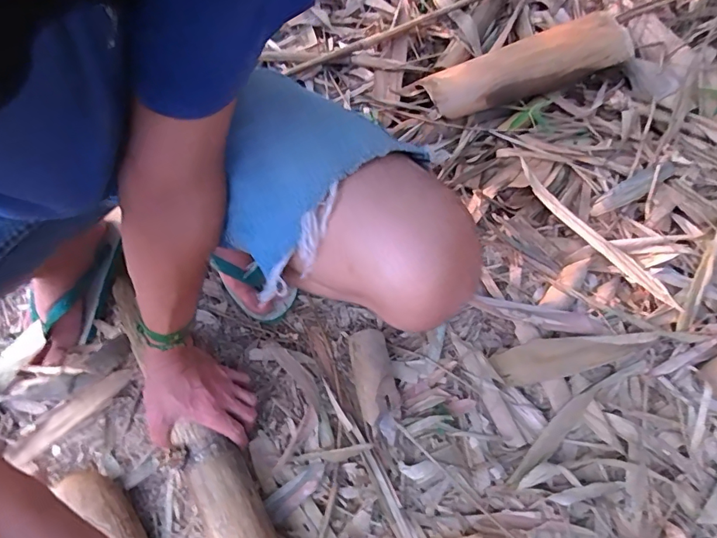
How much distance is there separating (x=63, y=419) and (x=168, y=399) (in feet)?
0.52

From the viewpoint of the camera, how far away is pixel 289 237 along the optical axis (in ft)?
1.14

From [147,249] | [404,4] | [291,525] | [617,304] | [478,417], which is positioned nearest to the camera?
[147,249]

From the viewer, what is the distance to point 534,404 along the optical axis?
24.61 inches

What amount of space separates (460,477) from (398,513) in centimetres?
9.0

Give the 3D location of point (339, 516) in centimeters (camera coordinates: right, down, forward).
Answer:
(-2.3, 29.2, 53.0)

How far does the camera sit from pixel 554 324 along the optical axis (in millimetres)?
652

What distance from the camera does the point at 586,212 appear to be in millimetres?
765

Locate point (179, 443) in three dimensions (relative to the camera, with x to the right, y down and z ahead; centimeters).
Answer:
(-21.0, 20.4, 52.1)

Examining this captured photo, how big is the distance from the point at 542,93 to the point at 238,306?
666 mm

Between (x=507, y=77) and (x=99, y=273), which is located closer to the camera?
(x=99, y=273)

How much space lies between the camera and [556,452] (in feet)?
1.97

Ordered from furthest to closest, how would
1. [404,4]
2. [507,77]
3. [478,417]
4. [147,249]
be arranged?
[404,4] → [507,77] → [478,417] → [147,249]

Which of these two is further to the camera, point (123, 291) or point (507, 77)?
point (507, 77)

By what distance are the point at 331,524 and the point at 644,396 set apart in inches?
17.64

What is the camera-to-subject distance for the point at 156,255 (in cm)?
39.2

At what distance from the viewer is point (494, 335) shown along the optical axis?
671 millimetres

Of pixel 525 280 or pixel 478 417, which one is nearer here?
pixel 478 417

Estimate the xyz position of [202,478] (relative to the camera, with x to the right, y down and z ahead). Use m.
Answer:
(-0.174, 0.233, 0.495)

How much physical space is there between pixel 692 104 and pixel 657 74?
0.298ft

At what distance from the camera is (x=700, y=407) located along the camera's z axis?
59.9 centimetres

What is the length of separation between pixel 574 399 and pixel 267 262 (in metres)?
0.48

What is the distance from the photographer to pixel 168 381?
507 mm
